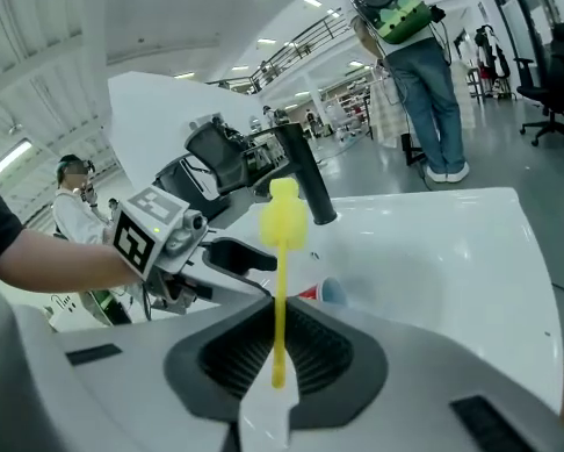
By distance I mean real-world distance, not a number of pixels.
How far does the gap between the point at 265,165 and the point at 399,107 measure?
1.234 metres

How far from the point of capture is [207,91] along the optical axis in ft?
11.350

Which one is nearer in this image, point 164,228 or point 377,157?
point 164,228

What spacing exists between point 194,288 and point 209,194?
2.646 m

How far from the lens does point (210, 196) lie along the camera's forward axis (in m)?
2.591

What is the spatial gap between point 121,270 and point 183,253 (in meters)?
0.108

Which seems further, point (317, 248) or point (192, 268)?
point (317, 248)

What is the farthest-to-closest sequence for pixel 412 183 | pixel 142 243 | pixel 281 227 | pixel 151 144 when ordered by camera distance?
pixel 151 144 → pixel 412 183 → pixel 142 243 → pixel 281 227

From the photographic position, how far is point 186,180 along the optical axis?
231.7 cm

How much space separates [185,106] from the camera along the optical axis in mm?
3047

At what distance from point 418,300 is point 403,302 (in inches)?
0.65

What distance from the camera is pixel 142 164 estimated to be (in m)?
2.436

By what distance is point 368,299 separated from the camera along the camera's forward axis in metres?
0.195

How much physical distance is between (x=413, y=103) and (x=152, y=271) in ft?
4.613

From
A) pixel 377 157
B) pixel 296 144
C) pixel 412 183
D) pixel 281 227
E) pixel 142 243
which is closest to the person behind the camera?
pixel 281 227

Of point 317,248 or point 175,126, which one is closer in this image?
point 317,248

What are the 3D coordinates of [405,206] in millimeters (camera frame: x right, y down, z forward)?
(199, -29, 248)

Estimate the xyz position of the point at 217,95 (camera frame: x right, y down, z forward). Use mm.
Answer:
(-1681, -3353, 3701)

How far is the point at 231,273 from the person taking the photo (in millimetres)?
193

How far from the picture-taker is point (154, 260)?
158 mm

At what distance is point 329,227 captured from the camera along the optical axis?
322 millimetres

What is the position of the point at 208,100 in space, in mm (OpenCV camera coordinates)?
(-1820, -3055, 3500)

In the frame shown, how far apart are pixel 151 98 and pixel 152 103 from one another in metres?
0.148
